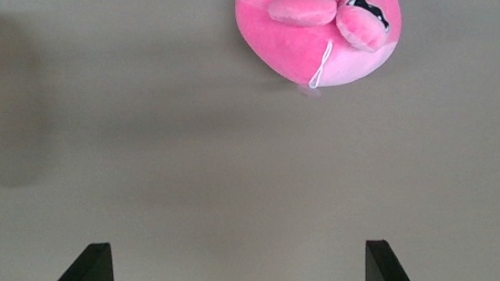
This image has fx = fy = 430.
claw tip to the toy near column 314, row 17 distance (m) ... 0.26
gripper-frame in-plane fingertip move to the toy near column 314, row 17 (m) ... right: 0.05 / up: 0.10
